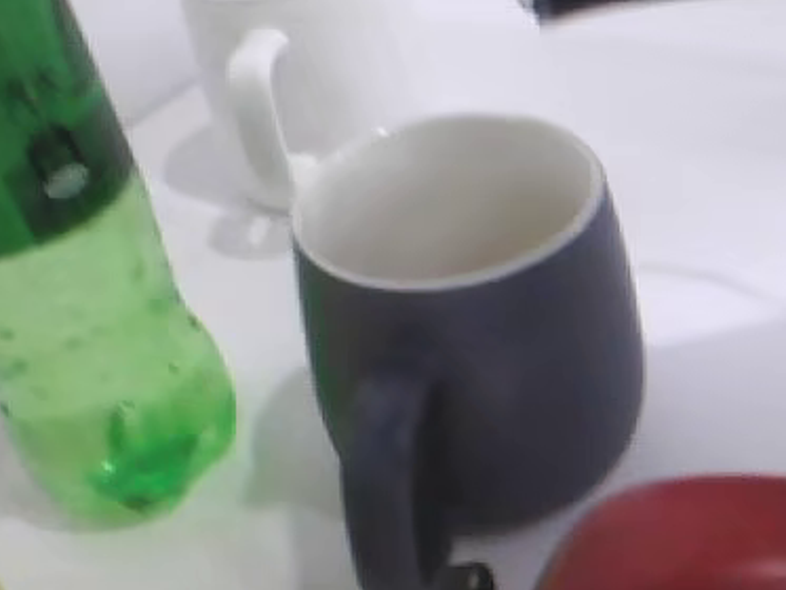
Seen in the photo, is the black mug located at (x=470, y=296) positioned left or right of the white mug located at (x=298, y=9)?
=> Right.
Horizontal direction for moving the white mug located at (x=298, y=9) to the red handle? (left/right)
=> Right.
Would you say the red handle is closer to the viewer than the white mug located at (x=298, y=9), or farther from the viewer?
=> Closer.
